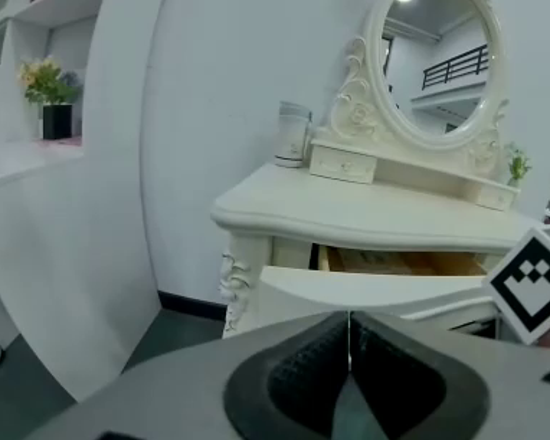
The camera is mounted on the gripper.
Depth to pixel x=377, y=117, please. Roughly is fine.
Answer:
Approx. 55 centimetres.
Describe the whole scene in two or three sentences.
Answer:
A cream-white vanity table with carved decoration and an oval mirror stands against a pale wall, with one of its drawers pulled open. A white container and a small green plant sit on the vanity, and a white shelf unit on the left holds flowers in a black pot. Dark gripper jaws are in the foreground, with part of a black-and-white marker at the right edge.
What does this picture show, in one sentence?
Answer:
It shows a gripper in front of an ornate white dressing table with an oval mirror and an open drawer.
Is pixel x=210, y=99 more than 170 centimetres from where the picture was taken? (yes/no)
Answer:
No.
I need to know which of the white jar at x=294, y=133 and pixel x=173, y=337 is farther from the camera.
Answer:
Pixel x=173, y=337.
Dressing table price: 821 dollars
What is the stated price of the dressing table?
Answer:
821 dollars
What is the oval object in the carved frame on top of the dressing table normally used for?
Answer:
Looking at one's reflection
